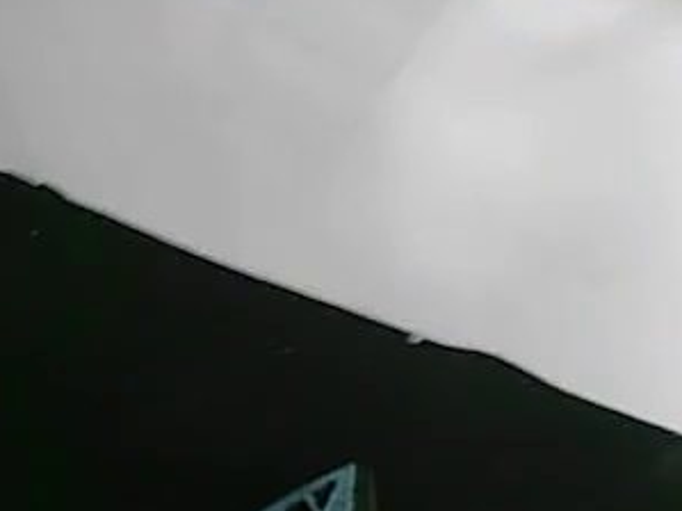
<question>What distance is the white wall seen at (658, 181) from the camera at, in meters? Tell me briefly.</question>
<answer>The depth of the white wall seen at (658, 181) is 0.388 meters.</answer>
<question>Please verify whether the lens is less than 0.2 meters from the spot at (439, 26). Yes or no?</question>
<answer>No.</answer>
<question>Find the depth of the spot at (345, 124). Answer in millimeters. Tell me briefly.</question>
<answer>Relative to the camera, the spot at (345, 124) sits at a depth of 477 millimeters.</answer>
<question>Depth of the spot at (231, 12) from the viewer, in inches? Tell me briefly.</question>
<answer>The z-distance from the camera to the spot at (231, 12) is 18.8 inches.</answer>
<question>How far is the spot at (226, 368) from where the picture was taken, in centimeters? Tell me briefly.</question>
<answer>The estimated depth of the spot at (226, 368) from the camera is 55.8 centimeters.</answer>
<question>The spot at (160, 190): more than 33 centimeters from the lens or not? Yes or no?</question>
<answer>Yes.</answer>
